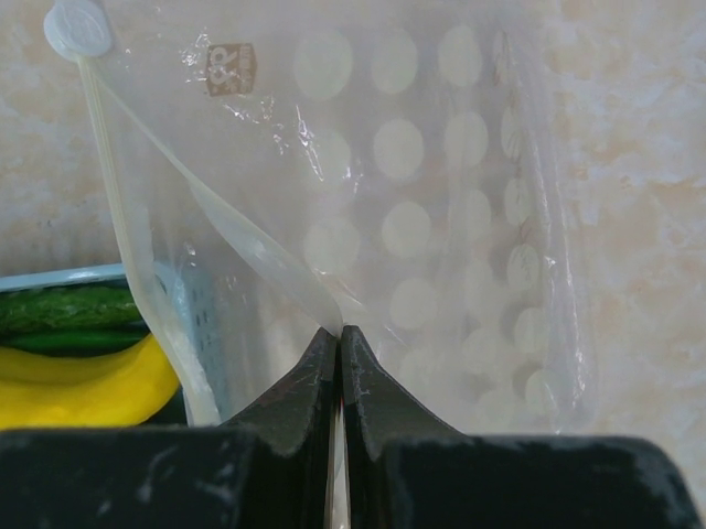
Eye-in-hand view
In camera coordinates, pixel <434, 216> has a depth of 31 cm.
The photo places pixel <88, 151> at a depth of 31 cm.
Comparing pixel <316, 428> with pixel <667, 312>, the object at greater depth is pixel <667, 312>.
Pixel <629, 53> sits 30 cm from the camera.
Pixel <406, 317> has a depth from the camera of 32 cm.
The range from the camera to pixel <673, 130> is 31 cm.
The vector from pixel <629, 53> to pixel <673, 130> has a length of 6 cm.
